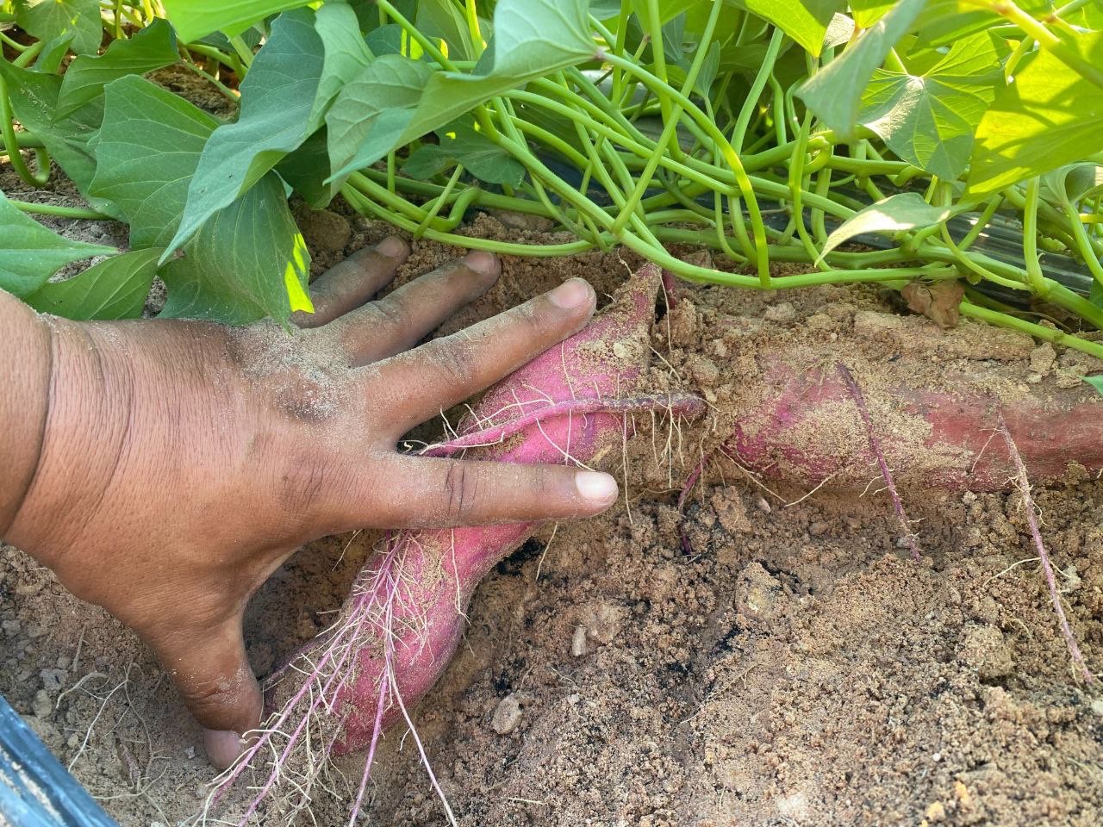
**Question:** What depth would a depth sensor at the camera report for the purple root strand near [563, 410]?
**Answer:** It's roughly 17.2 in from the lens.

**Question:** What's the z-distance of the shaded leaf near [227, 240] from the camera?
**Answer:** 15.1 in from the camera.

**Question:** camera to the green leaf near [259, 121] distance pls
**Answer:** Its depth is about 14.0 in.

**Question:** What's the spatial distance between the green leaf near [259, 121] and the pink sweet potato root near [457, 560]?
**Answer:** Just about 6.7 in.

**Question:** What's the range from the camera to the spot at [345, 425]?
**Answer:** It's roughly 16.1 in from the lens.

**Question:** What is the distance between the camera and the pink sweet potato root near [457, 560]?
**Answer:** Roughly 17.4 in from the viewpoint.

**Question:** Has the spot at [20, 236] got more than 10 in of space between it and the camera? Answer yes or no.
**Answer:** yes

